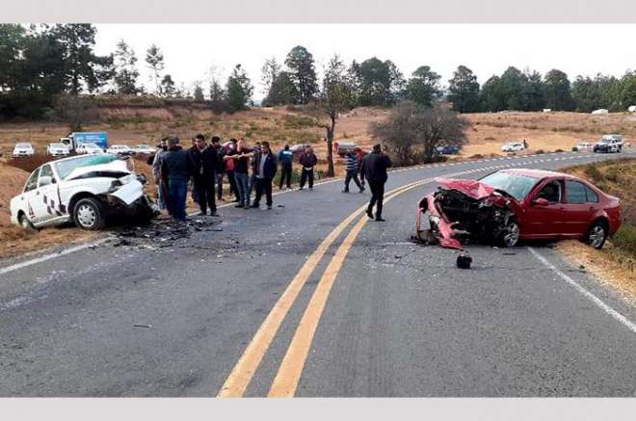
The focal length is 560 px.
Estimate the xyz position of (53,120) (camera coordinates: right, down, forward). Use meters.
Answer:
(-33.21, -11.25, 70.50)

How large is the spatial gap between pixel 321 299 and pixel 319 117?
29.2 metres

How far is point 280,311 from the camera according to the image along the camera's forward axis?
575cm

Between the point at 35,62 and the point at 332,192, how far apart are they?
72949 millimetres

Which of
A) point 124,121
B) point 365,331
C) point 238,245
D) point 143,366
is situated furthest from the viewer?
point 124,121

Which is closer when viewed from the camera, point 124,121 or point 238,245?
point 238,245

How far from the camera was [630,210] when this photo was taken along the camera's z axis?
24.1m

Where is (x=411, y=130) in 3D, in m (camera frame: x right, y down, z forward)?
(7.41, -6.31, 44.31)

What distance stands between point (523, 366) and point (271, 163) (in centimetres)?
1112

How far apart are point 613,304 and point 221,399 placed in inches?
190

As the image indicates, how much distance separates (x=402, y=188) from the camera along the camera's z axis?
22.5 meters

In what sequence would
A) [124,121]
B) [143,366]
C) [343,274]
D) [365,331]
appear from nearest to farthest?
[143,366] < [365,331] < [343,274] < [124,121]

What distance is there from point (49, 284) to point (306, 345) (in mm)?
3679

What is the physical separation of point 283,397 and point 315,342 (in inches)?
41.7

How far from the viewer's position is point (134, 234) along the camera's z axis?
1023cm

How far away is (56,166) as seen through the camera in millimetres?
11016

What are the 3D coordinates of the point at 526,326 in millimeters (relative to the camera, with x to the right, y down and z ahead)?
(2071, 1148, 5574)

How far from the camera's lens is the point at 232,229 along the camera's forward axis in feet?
36.7

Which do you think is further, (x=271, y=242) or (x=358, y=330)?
(x=271, y=242)

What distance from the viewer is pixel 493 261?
28.5ft

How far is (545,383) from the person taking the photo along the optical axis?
420 cm

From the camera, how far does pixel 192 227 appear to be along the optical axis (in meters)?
11.3

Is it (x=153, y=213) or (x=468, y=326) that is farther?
(x=153, y=213)
